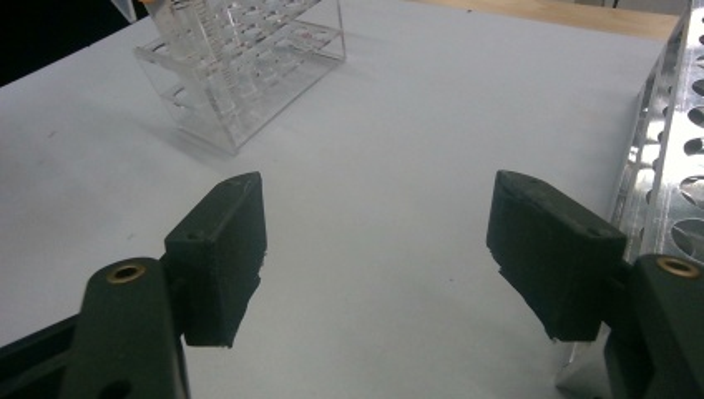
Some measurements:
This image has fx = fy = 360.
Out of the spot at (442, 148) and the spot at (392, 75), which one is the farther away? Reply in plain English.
From the camera's viewpoint, the farther of the spot at (442, 148) and the spot at (392, 75) is the spot at (392, 75).
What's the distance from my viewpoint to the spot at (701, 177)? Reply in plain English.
The z-distance from the camera to the spot at (701, 177) is 13.7 cm.
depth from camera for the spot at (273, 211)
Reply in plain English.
Judging by eye, the spot at (273, 211) is 24.6 cm from the camera.
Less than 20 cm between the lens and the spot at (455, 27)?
No
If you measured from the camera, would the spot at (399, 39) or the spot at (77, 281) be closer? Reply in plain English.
The spot at (399, 39) and the spot at (77, 281) differ in depth, and the closer of them is the spot at (77, 281).
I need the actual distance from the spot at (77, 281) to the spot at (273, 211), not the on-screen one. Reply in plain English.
Taking depth into account, the spot at (77, 281) and the spot at (273, 211) are 13.1 cm apart.
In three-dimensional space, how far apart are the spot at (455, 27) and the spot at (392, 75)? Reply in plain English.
A straight line from the spot at (455, 27) to the spot at (392, 75) would be 10.6 cm long.
